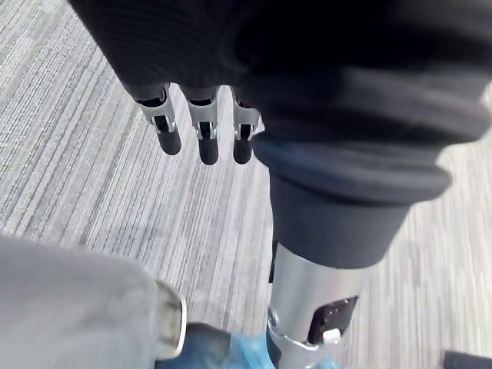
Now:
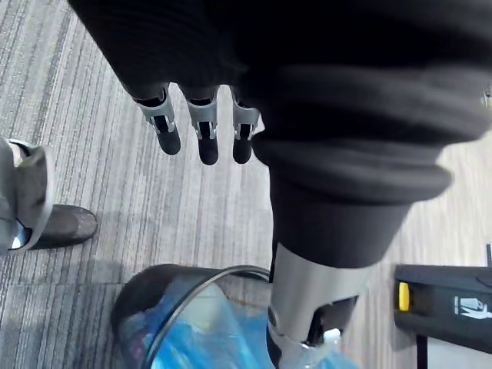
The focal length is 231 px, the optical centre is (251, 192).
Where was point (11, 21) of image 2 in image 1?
[94, 105]
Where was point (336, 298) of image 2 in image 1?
on the gripper
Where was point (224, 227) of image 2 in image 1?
[258, 301]
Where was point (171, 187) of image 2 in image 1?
[211, 256]
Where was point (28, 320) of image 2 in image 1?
out of view
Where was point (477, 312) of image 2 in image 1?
out of view
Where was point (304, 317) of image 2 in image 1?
on the gripper
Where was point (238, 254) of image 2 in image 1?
hidden
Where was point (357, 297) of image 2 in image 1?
on the gripper
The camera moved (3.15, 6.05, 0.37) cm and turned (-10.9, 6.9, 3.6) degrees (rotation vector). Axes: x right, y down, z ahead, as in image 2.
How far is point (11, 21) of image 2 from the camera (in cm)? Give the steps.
Match in image 1: (94, 105)
Lens distortion: too large to triangulate
Depth by eye ~ 39.1 cm
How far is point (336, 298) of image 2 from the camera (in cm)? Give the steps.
Match in image 1: it moves with the camera, so can't triangulate
Depth by eye ~ 7.7 cm
